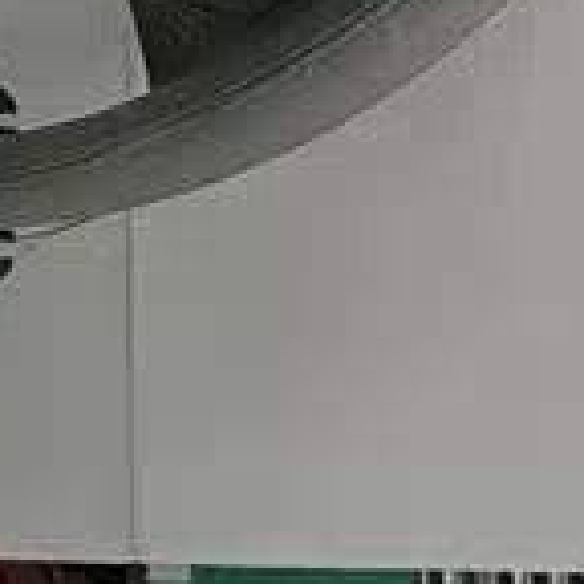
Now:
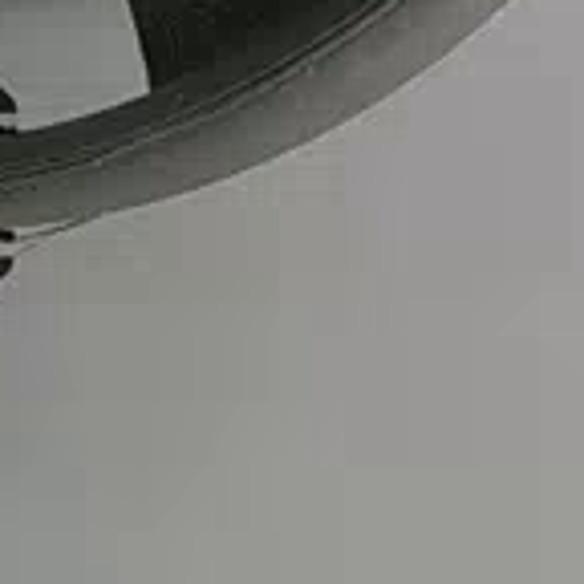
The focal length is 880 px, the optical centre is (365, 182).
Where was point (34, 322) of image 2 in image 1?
[460, 258]
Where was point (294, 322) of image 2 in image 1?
out of view
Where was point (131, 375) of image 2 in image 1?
[560, 300]
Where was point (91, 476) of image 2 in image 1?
[531, 397]
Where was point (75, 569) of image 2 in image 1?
[525, 485]
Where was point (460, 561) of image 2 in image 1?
out of view
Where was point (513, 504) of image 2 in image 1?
out of view
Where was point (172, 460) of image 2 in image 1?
out of view
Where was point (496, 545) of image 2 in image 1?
out of view
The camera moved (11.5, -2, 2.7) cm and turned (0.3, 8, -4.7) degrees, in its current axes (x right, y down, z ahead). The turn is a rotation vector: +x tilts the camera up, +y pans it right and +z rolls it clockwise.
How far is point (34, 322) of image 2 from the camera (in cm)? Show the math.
Same point in image 1: (460, 258)
Lens distortion: small
Without the rotation = (460, 258) rotated by (-0.3, -8, 4.7) degrees = (330, 265)
Shift in x = 330 - 34 = 296 px
Pixels from centre = 330 - 365 = -35 px
Depth = (focal length * move right - pixels from centre * move ahead) / shift = (880 * 11.5 - (-35) * 2.7) / 296 = (10120 - (-94.5)) / 296 = 10214.5 / 296 = 34.5 cm
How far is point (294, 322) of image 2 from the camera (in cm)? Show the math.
Same point in image 1: out of view, so can't triangulate
Estimated depth: about 33.6 cm
